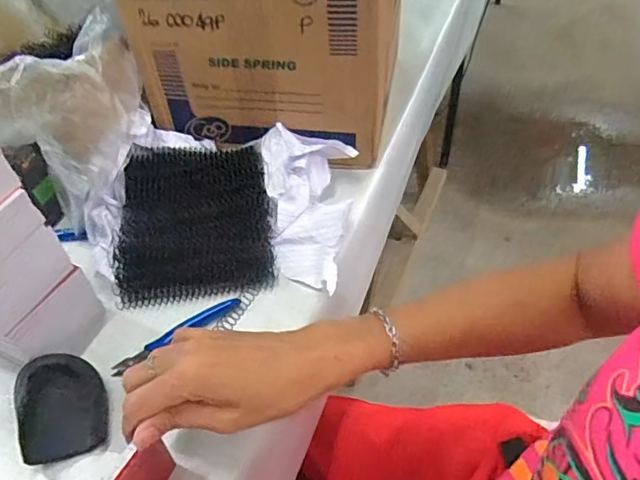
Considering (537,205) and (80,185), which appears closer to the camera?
(80,185)

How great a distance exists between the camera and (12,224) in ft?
1.23

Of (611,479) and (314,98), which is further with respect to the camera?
(314,98)

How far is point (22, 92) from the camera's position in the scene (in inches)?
18.64

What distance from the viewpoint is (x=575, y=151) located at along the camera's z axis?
168.6 centimetres

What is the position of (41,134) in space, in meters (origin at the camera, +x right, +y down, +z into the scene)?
(-0.277, -0.105, 0.498)

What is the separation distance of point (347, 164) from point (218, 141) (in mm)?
163

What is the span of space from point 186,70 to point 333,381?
0.40 metres

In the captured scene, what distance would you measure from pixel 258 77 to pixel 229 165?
0.11 metres

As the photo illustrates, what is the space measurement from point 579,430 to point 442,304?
11.5 centimetres

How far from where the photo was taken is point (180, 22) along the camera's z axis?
514 mm

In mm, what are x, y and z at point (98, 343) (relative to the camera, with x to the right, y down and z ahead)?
(-205, 96, 464)

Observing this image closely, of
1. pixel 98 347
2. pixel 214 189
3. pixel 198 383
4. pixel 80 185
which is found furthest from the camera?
pixel 214 189

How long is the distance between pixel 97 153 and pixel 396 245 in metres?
0.90

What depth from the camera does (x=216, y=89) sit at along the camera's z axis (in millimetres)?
566

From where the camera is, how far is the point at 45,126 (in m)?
0.49

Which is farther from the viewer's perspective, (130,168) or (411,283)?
(411,283)

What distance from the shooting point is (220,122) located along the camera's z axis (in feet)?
1.97

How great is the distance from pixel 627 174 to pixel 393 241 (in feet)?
3.15

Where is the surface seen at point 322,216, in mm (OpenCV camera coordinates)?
(3, -25, 533)

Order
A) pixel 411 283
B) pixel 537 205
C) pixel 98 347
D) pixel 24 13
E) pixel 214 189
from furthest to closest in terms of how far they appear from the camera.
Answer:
1. pixel 537 205
2. pixel 411 283
3. pixel 24 13
4. pixel 214 189
5. pixel 98 347

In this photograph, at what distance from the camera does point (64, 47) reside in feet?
2.09

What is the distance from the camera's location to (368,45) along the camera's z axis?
1.650ft
